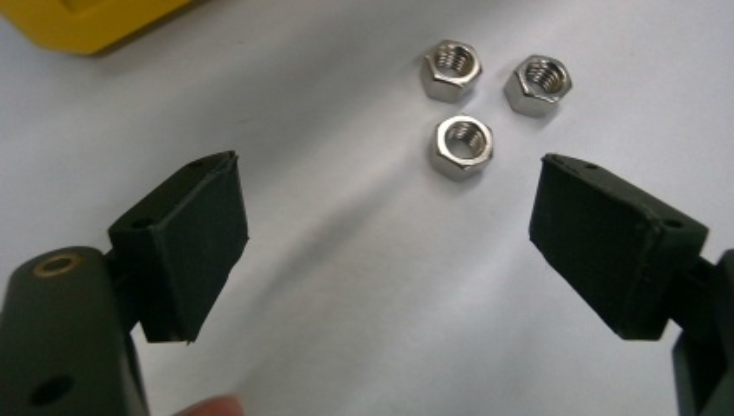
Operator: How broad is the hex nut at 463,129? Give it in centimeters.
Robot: 2.2
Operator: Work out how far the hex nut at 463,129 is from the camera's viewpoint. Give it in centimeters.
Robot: 14.1
